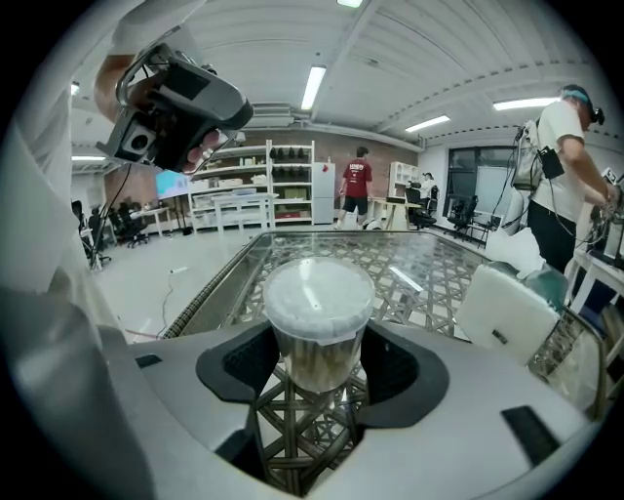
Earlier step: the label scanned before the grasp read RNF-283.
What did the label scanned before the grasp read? RNF-283
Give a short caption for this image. Gripper holding a clear lidded container
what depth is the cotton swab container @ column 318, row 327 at Its depth is about 0.059 m.
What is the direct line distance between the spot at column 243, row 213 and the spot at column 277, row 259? About 1.595 m apart.
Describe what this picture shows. A gripper's dark jaws are around a clear lidded container above a glass-topped table with a woven lattice pattern, in a bright workroom with shelves and several people in the background.
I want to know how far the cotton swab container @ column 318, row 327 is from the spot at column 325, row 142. 4.402 m
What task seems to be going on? Picking up or placing a lidded container
